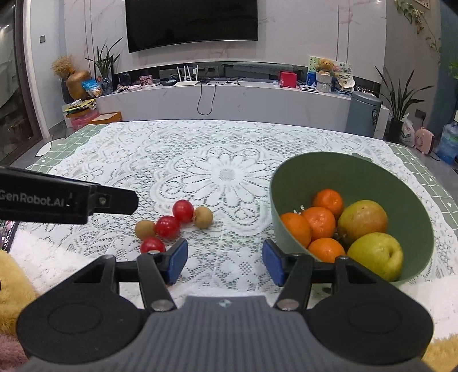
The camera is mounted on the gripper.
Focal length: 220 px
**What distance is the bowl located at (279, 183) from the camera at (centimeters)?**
It's about 23.3 cm away.

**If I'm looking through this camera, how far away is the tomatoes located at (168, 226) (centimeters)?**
24.8 cm.

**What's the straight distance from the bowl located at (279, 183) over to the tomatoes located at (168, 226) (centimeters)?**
About 13.8 cm.

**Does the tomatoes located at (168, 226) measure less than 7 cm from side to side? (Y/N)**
Y

